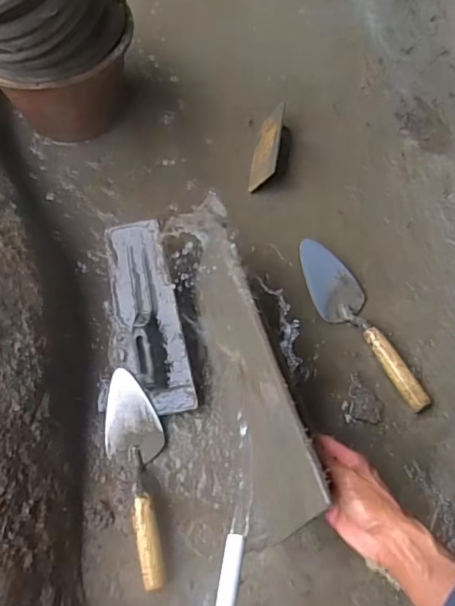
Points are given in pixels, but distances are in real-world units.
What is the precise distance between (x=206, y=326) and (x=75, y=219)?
1.108 feet

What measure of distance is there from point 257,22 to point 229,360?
2.582ft

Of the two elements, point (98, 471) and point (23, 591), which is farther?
point (98, 471)

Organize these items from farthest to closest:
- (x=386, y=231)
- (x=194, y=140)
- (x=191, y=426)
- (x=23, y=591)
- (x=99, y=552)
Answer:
(x=194, y=140) > (x=386, y=231) > (x=191, y=426) > (x=99, y=552) > (x=23, y=591)

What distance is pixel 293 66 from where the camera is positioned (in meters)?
1.007

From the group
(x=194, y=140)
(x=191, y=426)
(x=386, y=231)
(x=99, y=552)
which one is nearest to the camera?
(x=99, y=552)

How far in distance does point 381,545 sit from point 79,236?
0.662 metres

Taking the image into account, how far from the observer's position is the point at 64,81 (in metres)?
0.760

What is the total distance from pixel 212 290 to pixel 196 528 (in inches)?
13.07

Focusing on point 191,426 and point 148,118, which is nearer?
point 191,426

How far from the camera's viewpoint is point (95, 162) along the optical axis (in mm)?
923

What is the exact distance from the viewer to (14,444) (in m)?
0.589

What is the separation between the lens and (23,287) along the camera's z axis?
0.654 meters

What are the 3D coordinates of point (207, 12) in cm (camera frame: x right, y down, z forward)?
(-4.4, -63.4, 104.8)

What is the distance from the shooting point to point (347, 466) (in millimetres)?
518

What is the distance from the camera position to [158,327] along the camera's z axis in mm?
735

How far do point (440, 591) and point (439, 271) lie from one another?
1.639 ft

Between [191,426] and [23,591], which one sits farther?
[191,426]

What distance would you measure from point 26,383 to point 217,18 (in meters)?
0.873

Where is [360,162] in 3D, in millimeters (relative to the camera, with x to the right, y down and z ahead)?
(246, -259, 888)

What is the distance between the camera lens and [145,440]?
0.707 m

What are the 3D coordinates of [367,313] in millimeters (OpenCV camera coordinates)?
(228, 18, 782)

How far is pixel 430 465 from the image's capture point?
671mm
